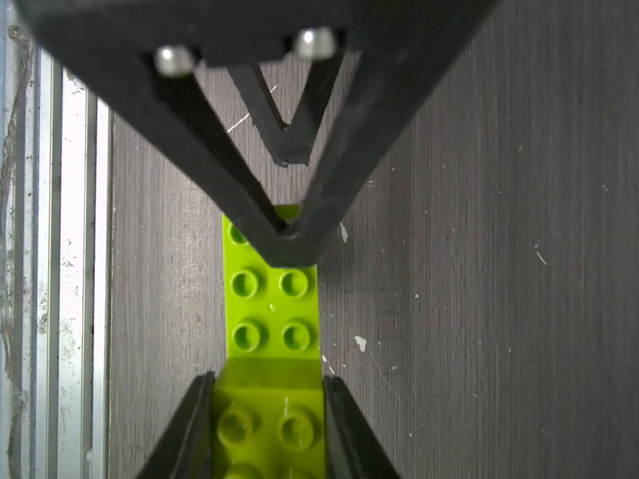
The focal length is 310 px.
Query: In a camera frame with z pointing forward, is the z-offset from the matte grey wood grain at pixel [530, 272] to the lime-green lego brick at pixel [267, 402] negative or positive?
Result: Negative
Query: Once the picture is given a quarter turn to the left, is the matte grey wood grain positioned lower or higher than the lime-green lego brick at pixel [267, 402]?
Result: Higher
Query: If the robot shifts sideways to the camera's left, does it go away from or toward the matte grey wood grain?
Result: Away from
